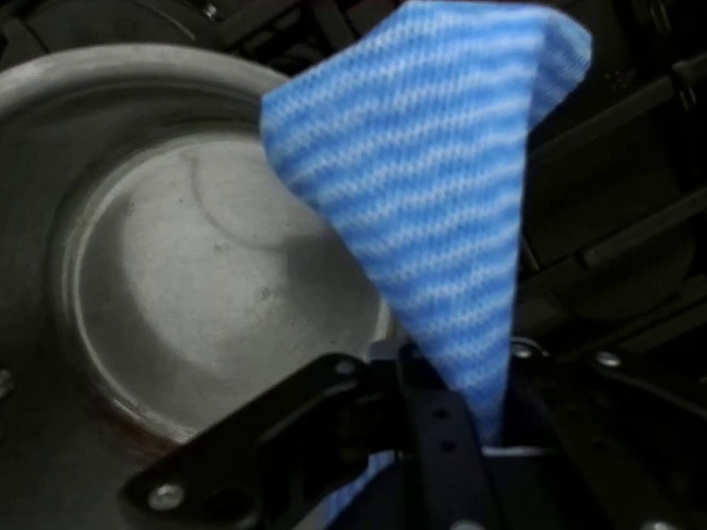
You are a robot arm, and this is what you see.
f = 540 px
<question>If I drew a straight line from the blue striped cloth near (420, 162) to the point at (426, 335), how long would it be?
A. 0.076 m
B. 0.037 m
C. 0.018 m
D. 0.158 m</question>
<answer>B</answer>
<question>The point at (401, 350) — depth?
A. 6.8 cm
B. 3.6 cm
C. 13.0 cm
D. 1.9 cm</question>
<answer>C</answer>
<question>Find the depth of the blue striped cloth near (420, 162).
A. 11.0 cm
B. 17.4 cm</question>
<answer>A</answer>
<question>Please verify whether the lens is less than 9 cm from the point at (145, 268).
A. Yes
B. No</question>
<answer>B</answer>
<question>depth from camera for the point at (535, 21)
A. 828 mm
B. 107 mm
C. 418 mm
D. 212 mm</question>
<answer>B</answer>
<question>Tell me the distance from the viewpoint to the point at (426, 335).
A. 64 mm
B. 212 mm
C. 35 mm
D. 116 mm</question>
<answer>D</answer>
